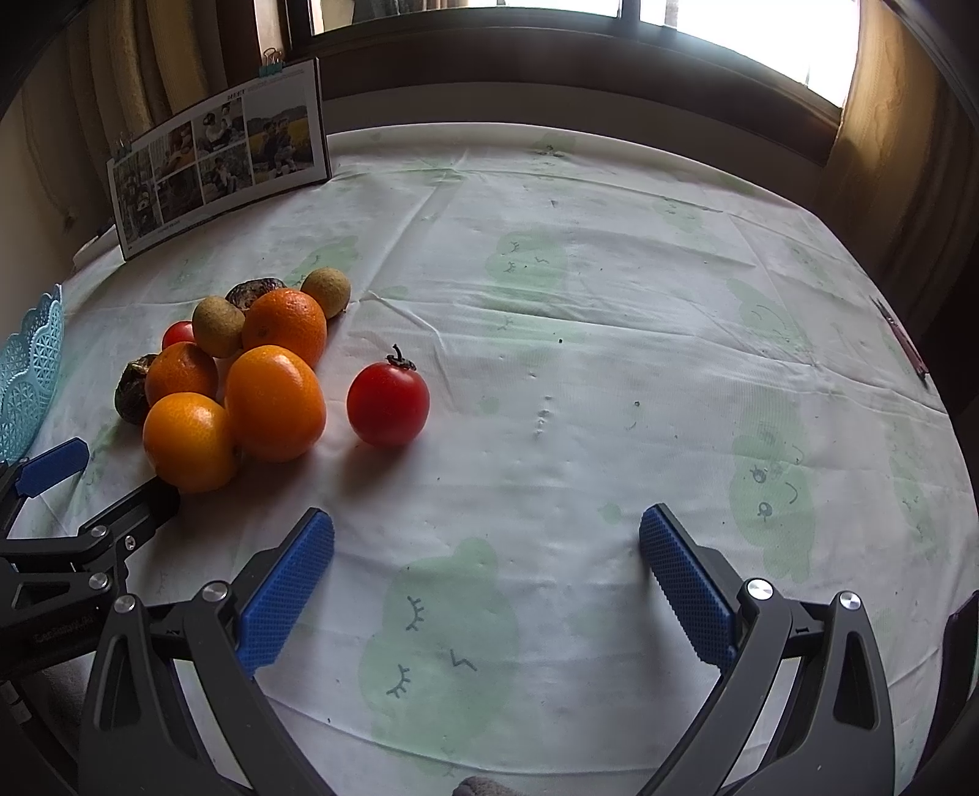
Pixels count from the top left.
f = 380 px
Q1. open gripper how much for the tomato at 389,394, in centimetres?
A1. 2.9

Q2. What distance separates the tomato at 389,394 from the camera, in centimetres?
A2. 11.9

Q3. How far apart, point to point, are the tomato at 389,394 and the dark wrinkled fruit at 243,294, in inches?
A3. 4.5

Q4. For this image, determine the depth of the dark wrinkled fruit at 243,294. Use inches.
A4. 6.2

